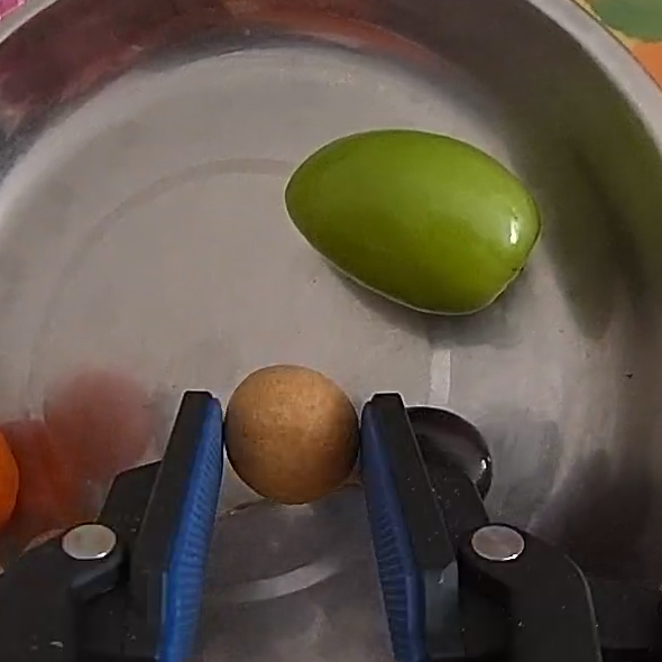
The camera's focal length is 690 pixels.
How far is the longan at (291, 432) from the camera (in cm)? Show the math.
Real size ≈ 2.5 cm
Edges: (291, 365), (291, 504)
Size in the image = 504 − 365 = 139 px
Distance from the camera = focal length × real size ÷ size in the image = 690 × 2.5 ÷ 139 = 12.4 cm
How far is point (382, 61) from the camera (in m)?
0.177
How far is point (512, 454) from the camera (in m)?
0.139
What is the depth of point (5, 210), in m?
0.203
